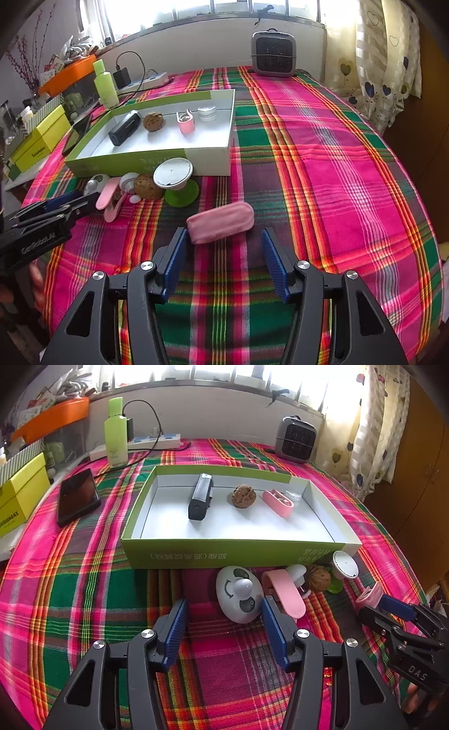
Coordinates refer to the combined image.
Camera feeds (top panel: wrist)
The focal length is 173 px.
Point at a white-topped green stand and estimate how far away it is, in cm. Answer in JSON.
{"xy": [175, 180], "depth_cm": 13.0}
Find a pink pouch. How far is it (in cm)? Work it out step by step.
Location: (222, 222)
Opposite edges: (216, 207), (226, 238)
Size in pixels = sqrt((226 - 216)^2 + (238 - 207)^2) = 33 px
True size: about 2.3 cm
Distance from the camera = focal length * true size / size in pixels = 173 * 2.3 / 33 = 12.1 cm
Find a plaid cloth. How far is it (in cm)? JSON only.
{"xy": [322, 168], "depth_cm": 16.2}
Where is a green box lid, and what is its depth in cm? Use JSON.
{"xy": [207, 162], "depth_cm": 15.4}
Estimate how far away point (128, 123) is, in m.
0.23
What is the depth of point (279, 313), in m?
0.09
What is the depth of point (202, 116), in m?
0.23
